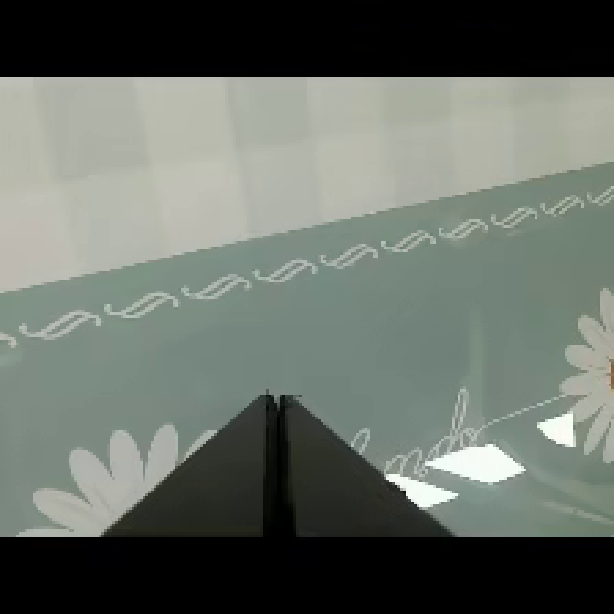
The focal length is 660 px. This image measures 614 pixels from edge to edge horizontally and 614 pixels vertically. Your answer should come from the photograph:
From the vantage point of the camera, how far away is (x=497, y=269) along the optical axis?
35.8cm

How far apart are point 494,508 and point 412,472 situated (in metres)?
0.07

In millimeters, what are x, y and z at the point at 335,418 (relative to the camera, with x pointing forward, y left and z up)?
(332, -25, -50)

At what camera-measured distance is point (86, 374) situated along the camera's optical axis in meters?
0.28

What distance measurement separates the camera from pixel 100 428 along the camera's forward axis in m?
0.28

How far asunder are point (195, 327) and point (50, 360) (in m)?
0.06

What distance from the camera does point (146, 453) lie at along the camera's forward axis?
0.29m

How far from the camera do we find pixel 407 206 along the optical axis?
329 mm

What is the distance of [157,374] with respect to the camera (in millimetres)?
291

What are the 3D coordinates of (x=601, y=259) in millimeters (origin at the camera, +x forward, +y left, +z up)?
(388, -186, 35)

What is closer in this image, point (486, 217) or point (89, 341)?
point (89, 341)

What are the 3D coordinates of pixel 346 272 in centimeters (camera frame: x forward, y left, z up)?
(32.1, -3.0, 2.2)

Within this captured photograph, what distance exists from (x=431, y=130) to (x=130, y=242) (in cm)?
15.9

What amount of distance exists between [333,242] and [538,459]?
0.629 ft

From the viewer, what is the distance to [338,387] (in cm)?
32.9

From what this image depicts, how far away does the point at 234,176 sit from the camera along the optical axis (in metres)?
0.29

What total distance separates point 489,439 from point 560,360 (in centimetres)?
6.5

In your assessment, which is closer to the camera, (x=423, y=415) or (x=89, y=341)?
(x=89, y=341)

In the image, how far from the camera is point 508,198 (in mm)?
353

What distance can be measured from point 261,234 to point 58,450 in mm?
129
